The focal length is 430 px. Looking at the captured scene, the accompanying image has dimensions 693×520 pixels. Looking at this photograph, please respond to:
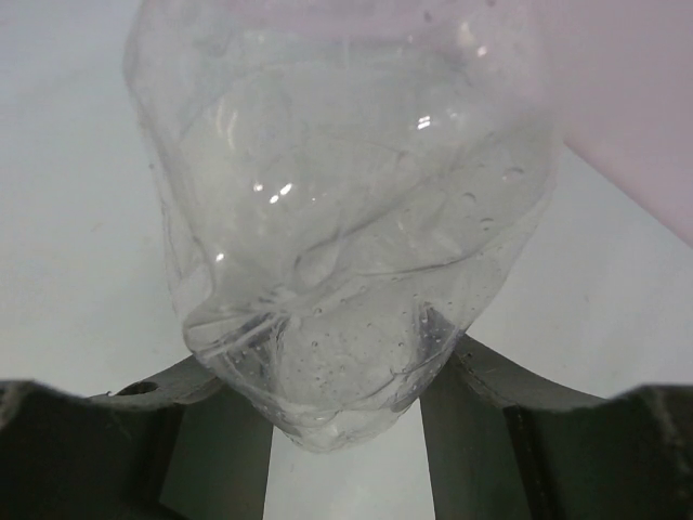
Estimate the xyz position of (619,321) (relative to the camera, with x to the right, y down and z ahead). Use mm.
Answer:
(282, 61, 440)

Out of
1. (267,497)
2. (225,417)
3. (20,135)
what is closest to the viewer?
(225,417)

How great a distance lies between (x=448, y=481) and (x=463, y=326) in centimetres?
30.9

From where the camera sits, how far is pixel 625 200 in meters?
0.518

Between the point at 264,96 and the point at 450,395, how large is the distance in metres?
0.333

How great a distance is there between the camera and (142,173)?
37.4 cm

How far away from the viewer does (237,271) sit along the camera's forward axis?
33.7cm

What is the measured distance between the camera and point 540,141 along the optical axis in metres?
0.506

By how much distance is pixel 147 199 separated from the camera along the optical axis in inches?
14.37

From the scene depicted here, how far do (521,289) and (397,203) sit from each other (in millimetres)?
156

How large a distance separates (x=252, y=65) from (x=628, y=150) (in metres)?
0.438

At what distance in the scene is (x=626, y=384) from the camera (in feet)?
1.346

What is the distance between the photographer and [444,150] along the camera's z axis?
42.2 centimetres

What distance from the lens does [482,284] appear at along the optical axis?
40.8cm

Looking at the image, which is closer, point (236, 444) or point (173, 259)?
point (236, 444)

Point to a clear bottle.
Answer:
(347, 206)

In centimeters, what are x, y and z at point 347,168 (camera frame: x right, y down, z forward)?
(-0.4, -8.4, 37.9)

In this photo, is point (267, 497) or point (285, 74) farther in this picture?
point (285, 74)
